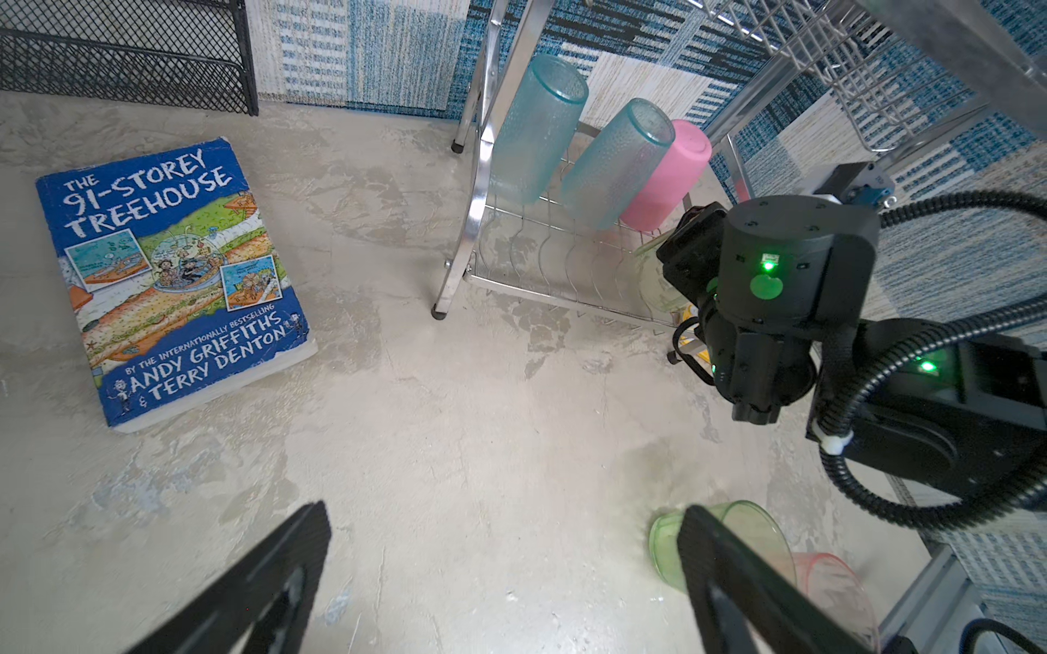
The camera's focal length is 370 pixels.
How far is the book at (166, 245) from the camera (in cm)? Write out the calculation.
Real span ≈ 20.0 cm
Opposite edges: (137, 157), (216, 397)
Apparent span = √((216 - 137)² + (397 - 157)²) = 253 px
Depth = focal length × real span / apparent span = 370 × 20.0 / 253 = 29.2 cm
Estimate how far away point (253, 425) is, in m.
0.283
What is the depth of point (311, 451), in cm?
29.0
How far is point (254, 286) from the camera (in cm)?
29.2
